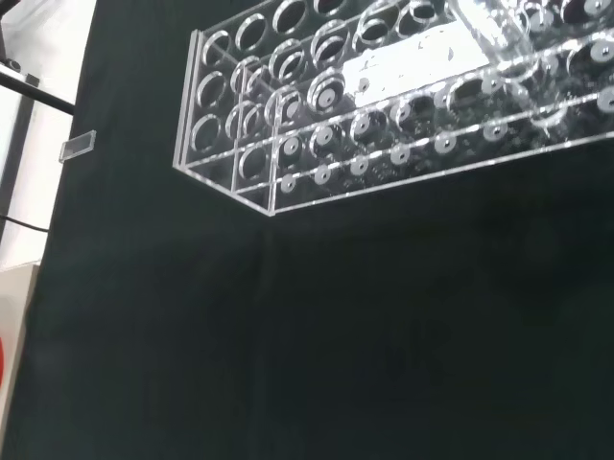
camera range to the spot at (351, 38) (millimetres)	259
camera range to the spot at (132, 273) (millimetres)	399
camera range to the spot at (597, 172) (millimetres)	238
